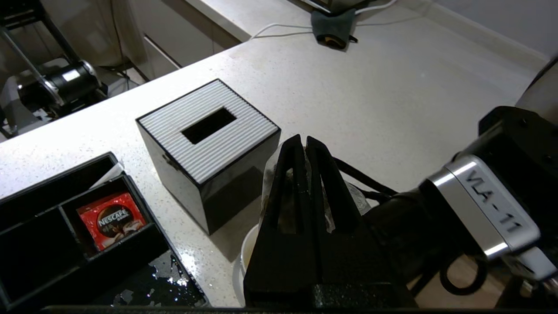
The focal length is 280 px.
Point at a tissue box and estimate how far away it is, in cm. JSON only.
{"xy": [210, 136], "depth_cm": 35.3}
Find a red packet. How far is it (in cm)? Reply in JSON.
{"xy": [111, 216], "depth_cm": 37.9}
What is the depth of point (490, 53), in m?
0.833
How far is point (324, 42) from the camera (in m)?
0.772
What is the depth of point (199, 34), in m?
1.100
